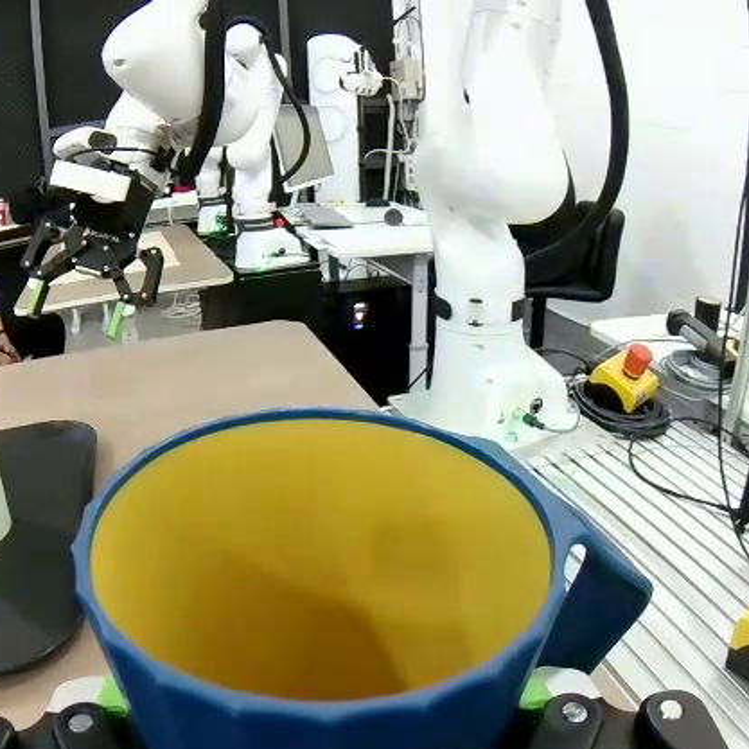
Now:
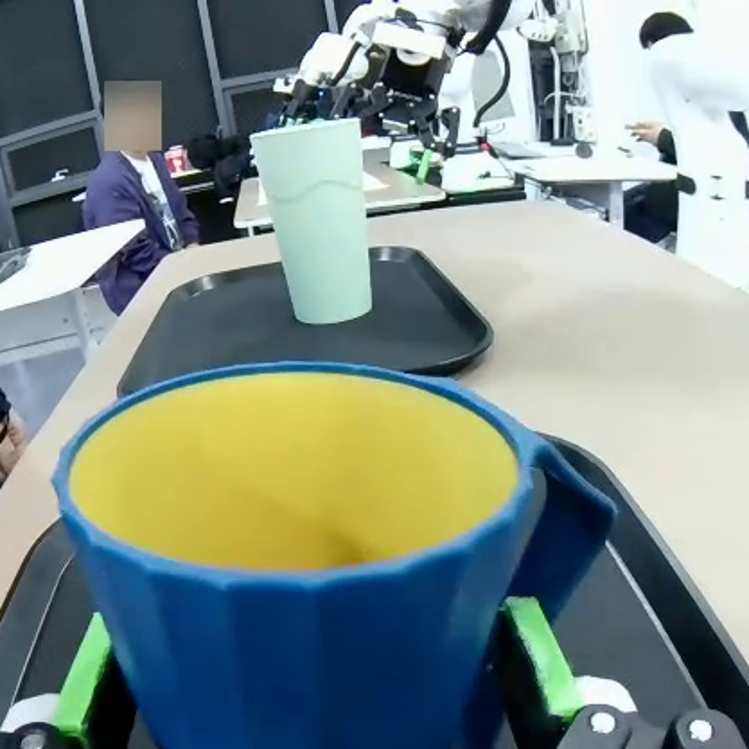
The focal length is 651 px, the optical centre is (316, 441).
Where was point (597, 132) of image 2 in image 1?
[427, 182]
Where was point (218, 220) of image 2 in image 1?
hidden
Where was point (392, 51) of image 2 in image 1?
[78, 192]
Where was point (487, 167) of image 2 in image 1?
[282, 244]
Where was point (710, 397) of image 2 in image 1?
hidden
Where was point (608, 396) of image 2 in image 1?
hidden
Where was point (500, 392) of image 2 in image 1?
hidden
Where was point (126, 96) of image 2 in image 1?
out of view
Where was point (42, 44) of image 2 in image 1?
out of view
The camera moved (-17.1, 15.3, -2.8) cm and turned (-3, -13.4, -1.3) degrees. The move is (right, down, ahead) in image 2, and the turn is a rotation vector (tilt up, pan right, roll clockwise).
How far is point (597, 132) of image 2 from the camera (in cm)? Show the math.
Match in image 1: (427, 182)
Lens distortion: too large to triangulate
Depth ≈ 370.4 cm
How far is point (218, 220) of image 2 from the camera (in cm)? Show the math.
Match in image 1: hidden, so can't triangulate
Depth ≈ 372.2 cm
